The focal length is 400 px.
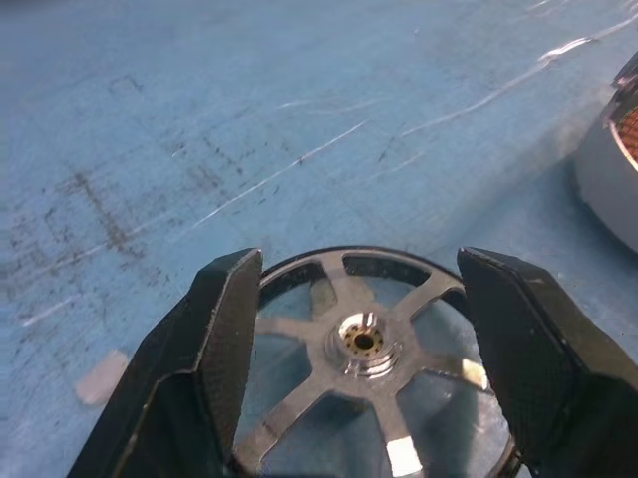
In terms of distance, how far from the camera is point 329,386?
0.10 meters

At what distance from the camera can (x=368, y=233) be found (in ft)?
0.51

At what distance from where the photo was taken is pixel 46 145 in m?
0.18

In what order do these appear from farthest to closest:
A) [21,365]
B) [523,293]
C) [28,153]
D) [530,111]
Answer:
[530,111]
[28,153]
[21,365]
[523,293]

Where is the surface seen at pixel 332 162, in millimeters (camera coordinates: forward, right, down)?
(177, 6, -35)

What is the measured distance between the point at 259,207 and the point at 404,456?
108 mm

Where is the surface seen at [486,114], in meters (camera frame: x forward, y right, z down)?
(0.196, 0.084, -0.064)

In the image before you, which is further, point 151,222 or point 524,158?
point 524,158

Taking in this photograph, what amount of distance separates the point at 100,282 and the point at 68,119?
0.10m

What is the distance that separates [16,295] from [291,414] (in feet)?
0.38

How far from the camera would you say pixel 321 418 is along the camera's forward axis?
114 mm

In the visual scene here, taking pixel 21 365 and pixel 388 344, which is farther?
pixel 21 365

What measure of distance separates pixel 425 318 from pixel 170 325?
92 mm

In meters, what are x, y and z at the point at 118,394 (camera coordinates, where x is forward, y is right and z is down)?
(0.060, -0.031, 0.024)

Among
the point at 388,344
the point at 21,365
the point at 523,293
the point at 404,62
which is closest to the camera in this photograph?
the point at 523,293

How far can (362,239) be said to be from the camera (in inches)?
6.05

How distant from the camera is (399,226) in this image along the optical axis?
158mm

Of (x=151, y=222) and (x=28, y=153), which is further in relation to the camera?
(x=28, y=153)

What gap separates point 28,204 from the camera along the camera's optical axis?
16.2 cm

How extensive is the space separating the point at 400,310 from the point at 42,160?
0.562 ft

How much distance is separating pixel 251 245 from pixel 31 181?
0.343ft

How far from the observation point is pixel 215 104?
198 millimetres

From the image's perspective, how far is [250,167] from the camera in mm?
174
